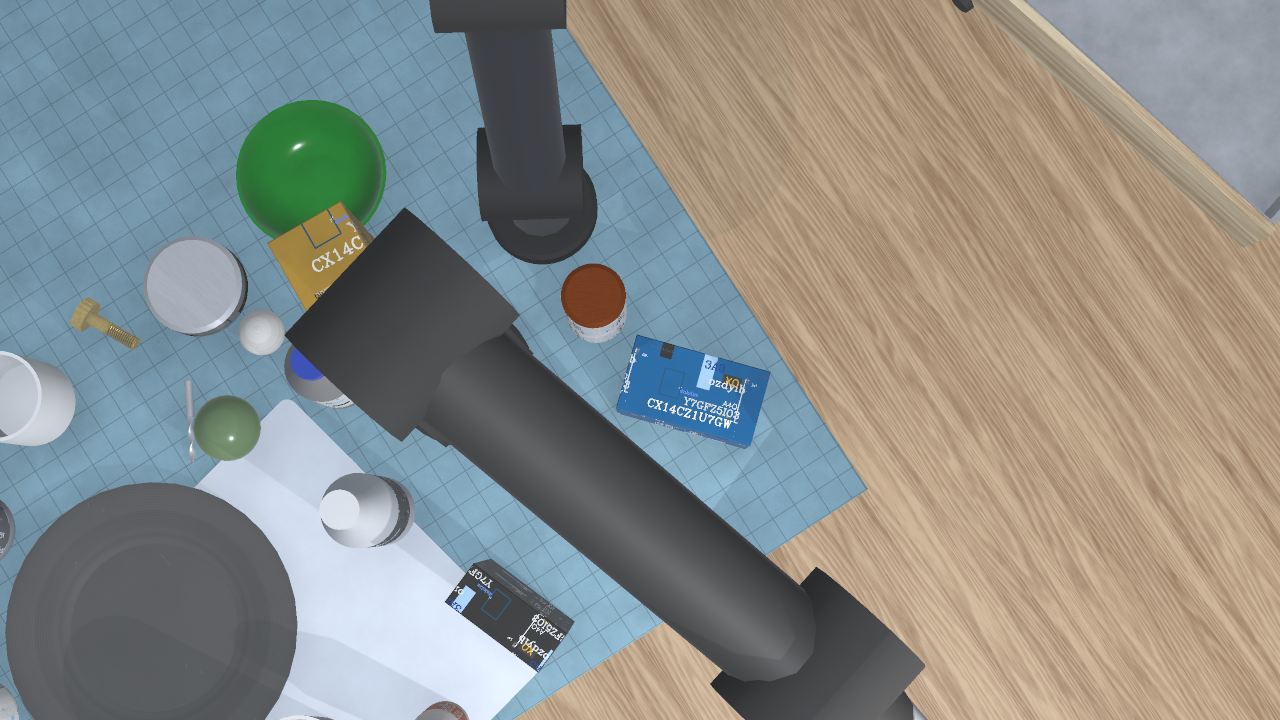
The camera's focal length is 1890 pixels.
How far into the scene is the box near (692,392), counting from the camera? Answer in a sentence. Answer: From the lens, the box near (692,392) is about 5.2 feet away.
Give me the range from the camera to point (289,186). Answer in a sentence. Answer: Relative to the camera, point (289,186) sits at a depth of 5.5 feet.
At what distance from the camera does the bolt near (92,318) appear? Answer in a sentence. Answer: The bolt near (92,318) has a depth from the camera of 5.4 feet.
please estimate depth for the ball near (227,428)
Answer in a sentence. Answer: Along the camera's viewing axis, the ball near (227,428) is 5.2 feet out.
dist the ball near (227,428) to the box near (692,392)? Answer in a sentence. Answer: From the ball near (227,428) to the box near (692,392) it is 1.3 feet.
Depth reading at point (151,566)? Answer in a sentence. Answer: As far as I can tell, point (151,566) is 5.4 feet from the camera.
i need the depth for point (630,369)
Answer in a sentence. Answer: The camera is separated from point (630,369) by 5.2 feet.
